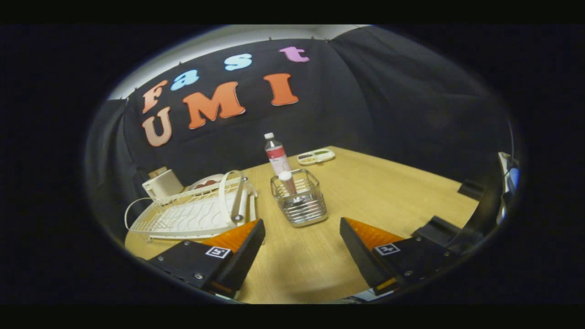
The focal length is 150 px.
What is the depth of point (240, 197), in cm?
30.1
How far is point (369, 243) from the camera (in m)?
0.09
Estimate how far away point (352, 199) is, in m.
0.28
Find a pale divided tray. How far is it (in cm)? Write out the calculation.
Location: (316, 157)
Edge pixels: (297, 161), (334, 152)
Span in pixels = sqrt((334 - 297)^2 + (161 - 152)^2) = 38 px
Physical span: about 15.6 cm
Distance from the camera = focal length * physical span / span in pixels = 150 * 15.6 / 38 = 61.6 cm
